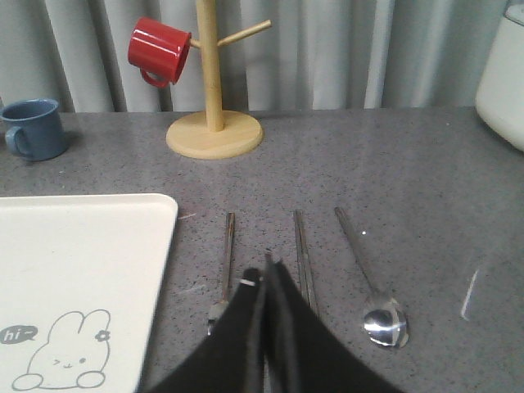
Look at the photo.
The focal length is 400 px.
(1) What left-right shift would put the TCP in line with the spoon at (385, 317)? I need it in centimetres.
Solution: Right by 10.2 centimetres.
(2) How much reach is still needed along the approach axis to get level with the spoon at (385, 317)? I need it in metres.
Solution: Approximately 0.187 metres.
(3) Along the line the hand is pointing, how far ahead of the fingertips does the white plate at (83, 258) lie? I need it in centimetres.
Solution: Approximately 25.6 centimetres.
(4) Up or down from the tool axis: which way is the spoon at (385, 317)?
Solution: Down.
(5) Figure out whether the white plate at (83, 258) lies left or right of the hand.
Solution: Left.
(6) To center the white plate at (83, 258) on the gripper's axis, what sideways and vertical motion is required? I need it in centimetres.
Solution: Left by 18.2 centimetres / down by 13.8 centimetres.
